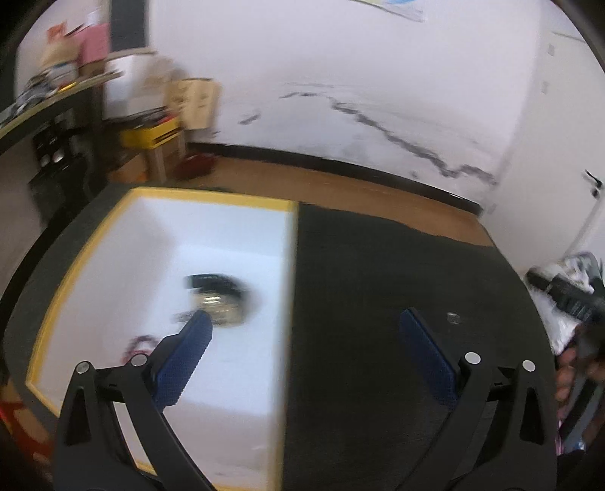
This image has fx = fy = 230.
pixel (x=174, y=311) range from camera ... 0.264 meters
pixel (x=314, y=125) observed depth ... 1.374 meters
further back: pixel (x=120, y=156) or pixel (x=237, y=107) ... Pixel (x=237, y=107)
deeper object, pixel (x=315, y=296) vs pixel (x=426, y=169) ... Pixel (x=426, y=169)
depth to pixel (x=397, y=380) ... 0.244 meters
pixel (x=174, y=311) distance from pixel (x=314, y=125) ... 1.430 meters
